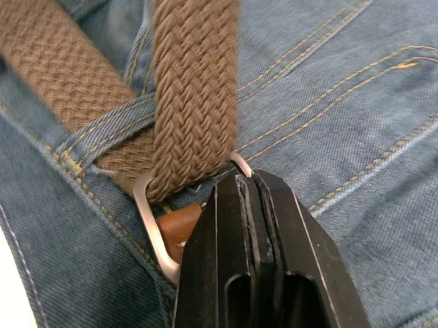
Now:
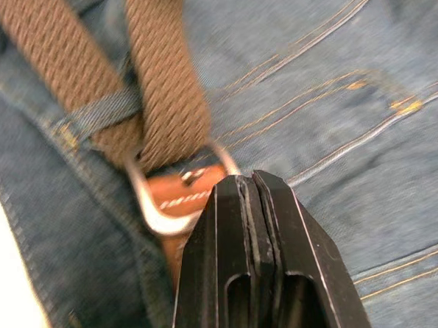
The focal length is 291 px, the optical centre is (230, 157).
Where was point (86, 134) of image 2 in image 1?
[91, 157]
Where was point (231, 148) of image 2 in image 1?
[260, 157]
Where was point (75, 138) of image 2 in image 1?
[80, 161]
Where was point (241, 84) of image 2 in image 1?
[268, 78]
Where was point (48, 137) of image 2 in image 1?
[51, 163]
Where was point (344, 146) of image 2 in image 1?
[402, 141]
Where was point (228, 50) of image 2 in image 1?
[249, 40]
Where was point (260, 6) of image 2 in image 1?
out of view
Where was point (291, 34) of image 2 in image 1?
[321, 14]
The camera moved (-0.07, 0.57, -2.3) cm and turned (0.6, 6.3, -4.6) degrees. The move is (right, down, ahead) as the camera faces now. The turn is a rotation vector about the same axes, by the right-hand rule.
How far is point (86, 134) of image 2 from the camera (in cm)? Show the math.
Same point in image 1: (91, 157)
Lens distortion: small
With the camera's turn undone = (91, 157) rotated by (-0.6, -6.3, 4.6) degrees = (50, 147)
Parallax in x = 50 - 86 = -36 px
Pixels from centre = 50 - 230 = -180 px
Depth = (focal length * move right - pixels from centre * move ahead) / parallax = (291 * (-0.07) - (-180) * (-2.3)) / (-36) = (-20.37 - 414) / (-36) = -434.37 / (-36) = 12.1 cm
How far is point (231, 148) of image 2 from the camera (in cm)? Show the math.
Same point in image 1: (260, 157)
Lens distortion: small
With the camera's turn undone = (260, 157) rotated by (-0.6, -6.3, 4.6) degrees = (228, 161)
Parallax in y = 161 - 148 = 13 px
Pixels from centre = 161 - 157 = 4 px
Depth = (focal length * move down - pixels from centre * move ahead) / parallax = (291 * 0.57 - 4 * (-2.3)) / 13 = (165.87 - (-9.2)) / 13 = 175.07 / 13 = 13.5 cm
